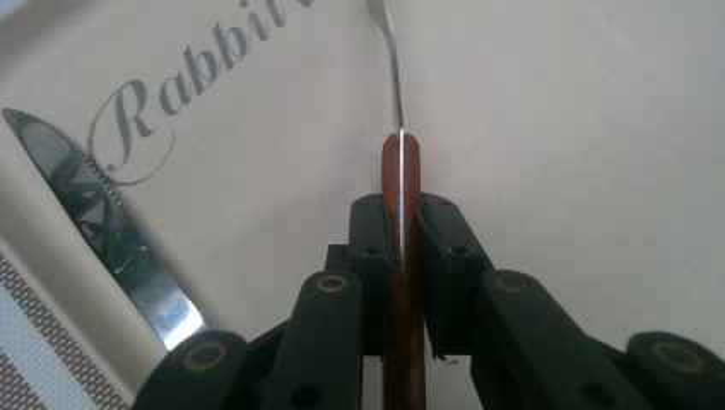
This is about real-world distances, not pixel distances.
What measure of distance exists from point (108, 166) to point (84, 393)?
0.237ft

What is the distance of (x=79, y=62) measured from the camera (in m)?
0.129

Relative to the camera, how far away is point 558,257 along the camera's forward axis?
12.3 centimetres

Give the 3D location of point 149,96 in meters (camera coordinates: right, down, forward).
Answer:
(-0.074, -0.038, 0.128)

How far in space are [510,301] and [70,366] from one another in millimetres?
132

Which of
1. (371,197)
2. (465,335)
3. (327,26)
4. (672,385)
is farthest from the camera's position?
(327,26)

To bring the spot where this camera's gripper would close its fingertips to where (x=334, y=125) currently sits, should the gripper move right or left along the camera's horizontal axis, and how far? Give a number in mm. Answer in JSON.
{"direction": "left", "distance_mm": 20}

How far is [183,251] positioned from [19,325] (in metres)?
0.056

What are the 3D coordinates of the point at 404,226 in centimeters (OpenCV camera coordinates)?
(1.0, 0.5, 9.4)

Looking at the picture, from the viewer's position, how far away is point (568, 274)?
12.2 cm

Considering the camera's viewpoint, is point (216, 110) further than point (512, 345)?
Yes

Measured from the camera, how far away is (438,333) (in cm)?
7.9

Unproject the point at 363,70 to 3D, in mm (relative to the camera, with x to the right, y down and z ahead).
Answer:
(0, -48, 132)

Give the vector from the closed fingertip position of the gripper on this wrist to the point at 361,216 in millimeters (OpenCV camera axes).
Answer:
(-10, -5, -20)

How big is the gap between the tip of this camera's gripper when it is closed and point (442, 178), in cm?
2.7

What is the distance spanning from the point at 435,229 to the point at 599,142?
8.4 centimetres

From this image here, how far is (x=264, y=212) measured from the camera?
0.123 metres

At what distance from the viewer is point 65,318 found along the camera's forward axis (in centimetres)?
10.7

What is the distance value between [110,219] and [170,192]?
0.82 inches

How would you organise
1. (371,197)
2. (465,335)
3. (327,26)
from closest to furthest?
(465,335), (371,197), (327,26)

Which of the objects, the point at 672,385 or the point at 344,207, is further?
the point at 344,207

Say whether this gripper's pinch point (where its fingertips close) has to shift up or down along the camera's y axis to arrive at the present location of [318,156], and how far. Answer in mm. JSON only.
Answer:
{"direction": "up", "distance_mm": 24}

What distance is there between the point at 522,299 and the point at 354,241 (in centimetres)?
3.5

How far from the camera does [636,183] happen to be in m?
0.128

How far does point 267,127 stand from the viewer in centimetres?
12.8

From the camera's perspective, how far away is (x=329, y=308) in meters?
0.064

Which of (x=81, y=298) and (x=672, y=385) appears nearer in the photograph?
(x=672, y=385)
